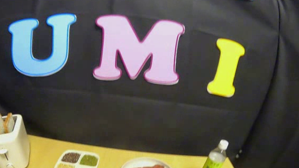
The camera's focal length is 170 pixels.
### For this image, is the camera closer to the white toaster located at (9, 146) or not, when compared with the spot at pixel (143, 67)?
Yep.

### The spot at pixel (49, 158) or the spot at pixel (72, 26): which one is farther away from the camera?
The farther one is the spot at pixel (72, 26).

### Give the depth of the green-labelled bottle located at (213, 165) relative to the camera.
47.3 centimetres.

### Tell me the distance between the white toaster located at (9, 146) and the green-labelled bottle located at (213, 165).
Looks like 67.5 centimetres.

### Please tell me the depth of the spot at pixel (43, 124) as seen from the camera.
Estimated at 69.6 centimetres.

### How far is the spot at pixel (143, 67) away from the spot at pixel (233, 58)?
My estimate is 43.6 centimetres.

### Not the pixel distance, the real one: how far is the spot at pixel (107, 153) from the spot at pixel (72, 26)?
62.1 centimetres

